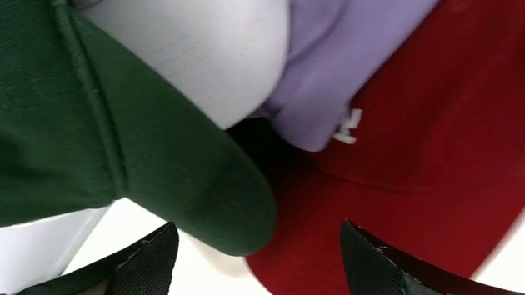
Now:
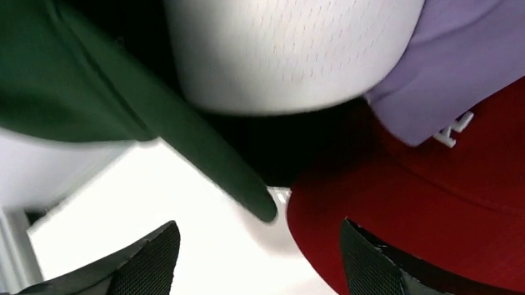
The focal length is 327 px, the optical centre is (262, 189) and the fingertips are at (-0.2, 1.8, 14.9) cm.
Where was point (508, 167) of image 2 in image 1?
[408, 150]
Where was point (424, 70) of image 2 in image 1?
[303, 81]
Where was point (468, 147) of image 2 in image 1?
[367, 141]
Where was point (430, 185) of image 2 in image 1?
[349, 183]
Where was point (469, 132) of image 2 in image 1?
[363, 127]
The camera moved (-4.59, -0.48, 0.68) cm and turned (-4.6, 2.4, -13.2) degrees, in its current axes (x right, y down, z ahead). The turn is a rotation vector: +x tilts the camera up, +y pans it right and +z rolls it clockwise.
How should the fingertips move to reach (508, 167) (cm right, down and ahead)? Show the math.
In image 1: (408, 150)
Lens distortion: small
With the camera's turn undone = (408, 150) rotated by (4.6, -2.4, 13.2) degrees = (401, 157)
Parallax in x = 401 - 508 = -107 px
Pixels from centre = 401 - 262 = 139 px
Depth = (focal length · move right - pixels from centre · move ahead) / parallax = (327 · (-4.59) - 139 · 0.68) / (-107) = (-1500.93 - 94.52) / (-107) = -1595.45 / (-107) = 14.9 cm
Right of the camera ≈ 11.4 cm
Down from the camera ≈ -1.0 cm
From the fingertips = (right, down, depth) - fingertips = (11.4, -1.0, 14.9) - (-0.2, 1.8, 14.9) = (11.6, -2.8, 0.0) cm
Between the fingers? no
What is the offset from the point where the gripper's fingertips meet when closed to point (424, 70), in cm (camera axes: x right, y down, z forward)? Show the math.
In image 1: (303, 81)
Lens distortion: small
With the camera's turn undone = (303, 81) rotated by (4.6, -2.4, 13.2) degrees = (317, 63)
Parallax in x = 317 - 424 = -107 px
Pixels from centre = 317 - 262 = 55 px
Depth = (focal length · move right - pixels from centre · move ahead) / parallax = (327 · (-4.59) - 55 · 0.68) / (-107) = (-1500.93 - 37.4) / (-107) = -1538.33 / (-107) = 14.4 cm
Right of the camera = (x - centre x) · depth / focal length = (424 - 262) · 14.4 / 327 = 7.1 cm
Down from the camera = (y - centre y) · depth / focal length = (70 - 189) · 14.4 / 327 = -5.2 cm
From the fingertips = (right, down, depth) - fingertips = (7.1, -5.2, 14.4) - (-0.2, 1.8, 14.9) = (7.3, -7.0, -0.5) cm
Between the fingers? no
